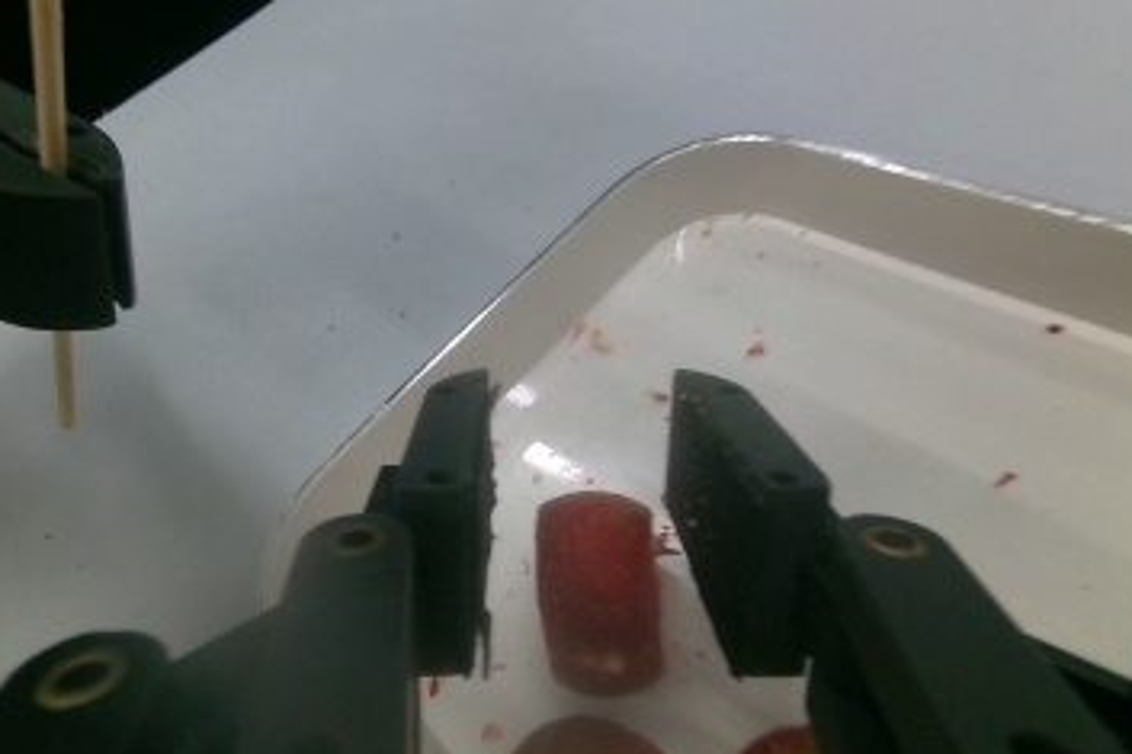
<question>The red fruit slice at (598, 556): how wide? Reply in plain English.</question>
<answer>In reality, the red fruit slice at (598, 556) is 0.7 inches wide.</answer>
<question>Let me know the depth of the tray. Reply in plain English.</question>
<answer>The tray has a depth from the camera of 5.2 inches.</answer>
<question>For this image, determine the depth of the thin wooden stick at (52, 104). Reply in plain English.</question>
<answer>The thin wooden stick at (52, 104) appears at a camera distance of 3.3 inches.</answer>
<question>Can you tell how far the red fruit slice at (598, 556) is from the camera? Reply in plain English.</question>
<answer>From the look of it, the red fruit slice at (598, 556) is 4.2 inches from the camera.</answer>
